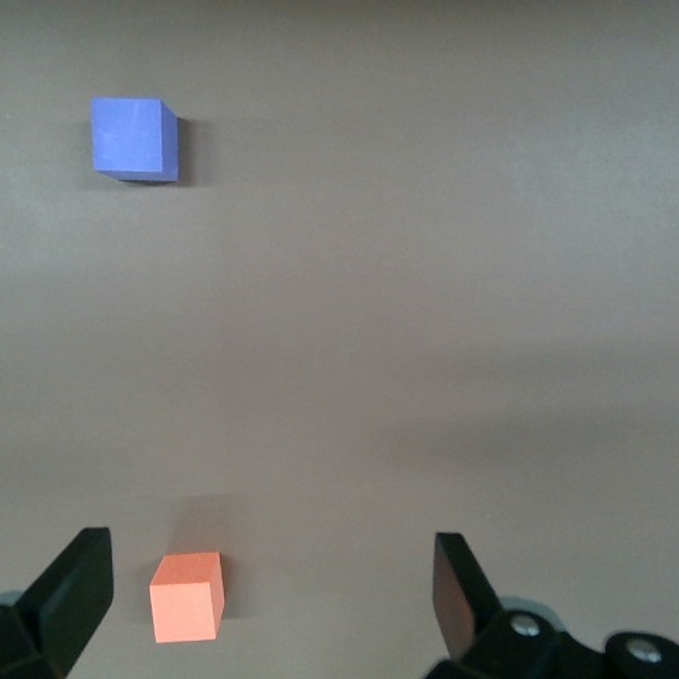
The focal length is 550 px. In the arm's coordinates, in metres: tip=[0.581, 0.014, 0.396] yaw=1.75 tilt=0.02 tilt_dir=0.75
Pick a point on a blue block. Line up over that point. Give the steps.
Blue block: at (135, 131)
Where the gripper would land: (295, 348)
Gap right in the image ≈ -0.132 m
Gap up in the image ≈ 0.200 m
Image right, in the arm's axes = (cos(yaw), sin(yaw)) = (cos(1.75), sin(1.75)) = (-0.178, 0.984)
Image up, in the arm's axes = (-sin(yaw), cos(yaw)) = (-0.984, -0.178)
Move = gap right × image right + gap up × image up = -0.132 × (-0.178, 0.984) + 0.200 × (-0.984, -0.178) = (-0.173, -0.165) m
New position = tip + move = (0.581, 0.014) + (-0.173, -0.165) = (0.408, -0.151) m
Distance to move = √((-0.173)² + (-0.165)²) = 0.239 m
Lined up already (within 0.02 m)? 0.239 ≥ 0.02, so no
